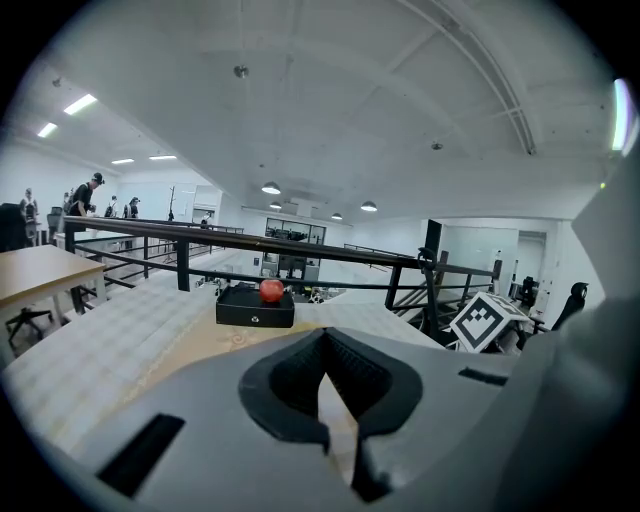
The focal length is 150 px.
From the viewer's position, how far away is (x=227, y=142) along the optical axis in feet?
9.743

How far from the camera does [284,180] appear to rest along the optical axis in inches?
228.57

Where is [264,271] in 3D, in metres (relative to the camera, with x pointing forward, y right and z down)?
(8.631, -3.489, 1.002)

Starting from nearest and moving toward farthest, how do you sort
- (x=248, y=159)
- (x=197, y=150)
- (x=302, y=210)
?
1. (x=197, y=150)
2. (x=248, y=159)
3. (x=302, y=210)

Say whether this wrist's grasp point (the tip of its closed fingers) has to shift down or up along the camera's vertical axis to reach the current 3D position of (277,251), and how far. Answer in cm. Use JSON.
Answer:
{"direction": "up", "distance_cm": 7.1}

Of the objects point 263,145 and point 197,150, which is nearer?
point 197,150

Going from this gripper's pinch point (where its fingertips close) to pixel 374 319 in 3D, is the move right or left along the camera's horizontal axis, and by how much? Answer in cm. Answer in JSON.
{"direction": "right", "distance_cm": 21.5}

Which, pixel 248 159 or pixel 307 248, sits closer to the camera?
pixel 307 248

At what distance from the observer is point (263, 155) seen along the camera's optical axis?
4163mm

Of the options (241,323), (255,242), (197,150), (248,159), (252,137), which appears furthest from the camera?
(248,159)

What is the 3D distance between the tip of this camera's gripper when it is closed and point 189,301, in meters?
0.637

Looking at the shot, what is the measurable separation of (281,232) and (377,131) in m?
6.313

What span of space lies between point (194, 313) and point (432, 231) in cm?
617.3

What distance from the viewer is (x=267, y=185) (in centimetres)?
398.3

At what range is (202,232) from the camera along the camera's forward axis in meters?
0.683

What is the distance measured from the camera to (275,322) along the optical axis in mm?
447

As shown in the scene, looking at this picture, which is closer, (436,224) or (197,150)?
(197,150)

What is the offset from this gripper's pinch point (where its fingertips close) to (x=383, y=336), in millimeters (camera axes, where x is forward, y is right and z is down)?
(371, 207, 239)

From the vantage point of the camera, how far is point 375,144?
3.407 meters

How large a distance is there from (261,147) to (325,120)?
2.101 meters

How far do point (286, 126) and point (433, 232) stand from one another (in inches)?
222.50

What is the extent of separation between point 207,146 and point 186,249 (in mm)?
3437

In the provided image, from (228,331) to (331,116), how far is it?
161.31 inches

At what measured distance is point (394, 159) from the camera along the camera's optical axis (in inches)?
149.68

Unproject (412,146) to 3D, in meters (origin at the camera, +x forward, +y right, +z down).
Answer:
(3.099, 2.317, -2.817)

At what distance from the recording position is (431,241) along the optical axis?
15.323 feet

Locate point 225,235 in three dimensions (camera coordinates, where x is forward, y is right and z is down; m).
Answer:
(0.714, -0.514, -0.101)
